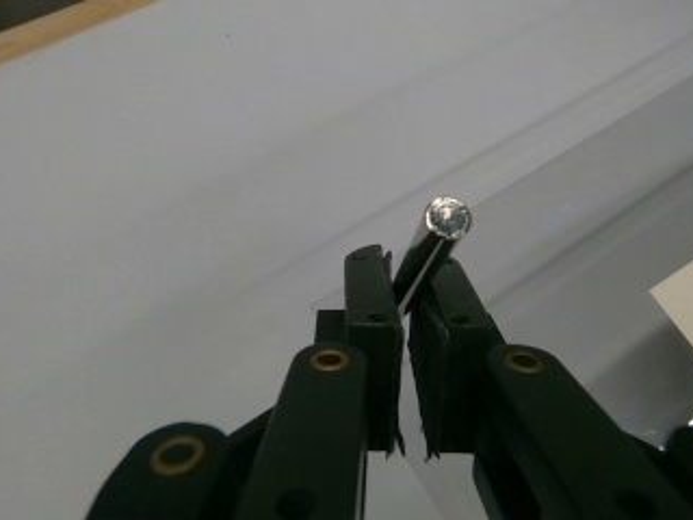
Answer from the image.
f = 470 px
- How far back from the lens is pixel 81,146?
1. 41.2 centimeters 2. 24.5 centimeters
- 2
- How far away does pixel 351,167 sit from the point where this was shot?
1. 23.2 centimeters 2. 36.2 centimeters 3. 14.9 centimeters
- 1
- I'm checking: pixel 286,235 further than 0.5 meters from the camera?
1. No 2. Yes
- 1
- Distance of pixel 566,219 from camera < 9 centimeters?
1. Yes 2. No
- 2
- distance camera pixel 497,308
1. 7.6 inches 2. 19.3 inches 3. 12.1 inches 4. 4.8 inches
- 1
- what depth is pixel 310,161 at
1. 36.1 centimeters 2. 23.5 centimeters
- 2
